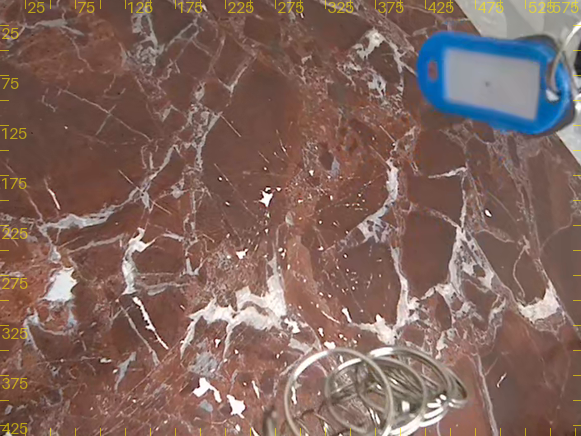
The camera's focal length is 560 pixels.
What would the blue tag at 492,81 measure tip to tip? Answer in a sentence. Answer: In the real world, the longest dimension of the blue tag at 492,81 is about 1.6 inches.
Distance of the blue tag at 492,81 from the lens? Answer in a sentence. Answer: In camera coordinates, the blue tag at 492,81 has a depth of 5.7 inches.
